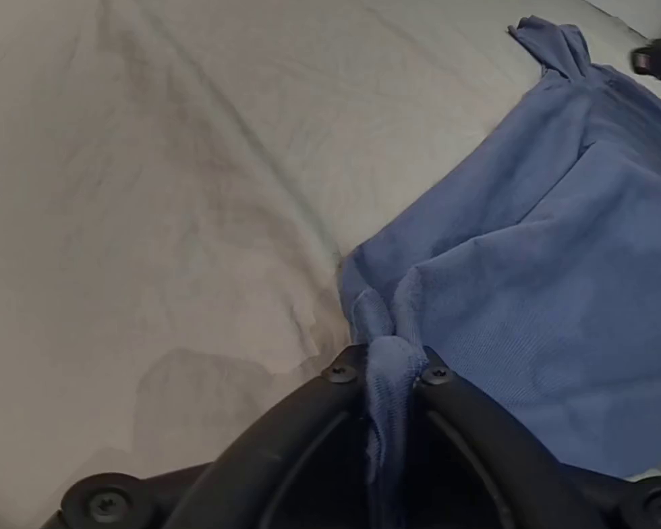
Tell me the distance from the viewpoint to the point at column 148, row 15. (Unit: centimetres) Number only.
24.4
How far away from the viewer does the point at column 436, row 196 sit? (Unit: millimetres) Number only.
195
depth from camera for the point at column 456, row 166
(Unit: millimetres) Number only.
218
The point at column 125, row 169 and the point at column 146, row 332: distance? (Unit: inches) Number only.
3.3
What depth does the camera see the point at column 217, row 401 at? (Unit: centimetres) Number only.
13.2
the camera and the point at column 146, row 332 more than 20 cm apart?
No
